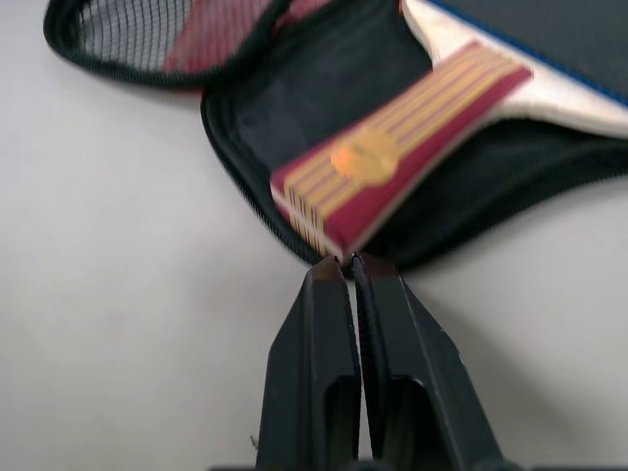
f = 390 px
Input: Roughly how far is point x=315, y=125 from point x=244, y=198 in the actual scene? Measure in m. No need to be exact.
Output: 0.03 meters
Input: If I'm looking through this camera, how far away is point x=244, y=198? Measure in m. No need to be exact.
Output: 0.13 meters
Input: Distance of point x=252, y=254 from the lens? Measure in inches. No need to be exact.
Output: 5 inches
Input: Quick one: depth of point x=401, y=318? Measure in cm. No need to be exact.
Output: 7 centimeters
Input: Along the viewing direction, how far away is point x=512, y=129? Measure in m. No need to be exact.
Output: 0.12 meters
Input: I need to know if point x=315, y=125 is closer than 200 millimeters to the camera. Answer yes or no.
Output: yes
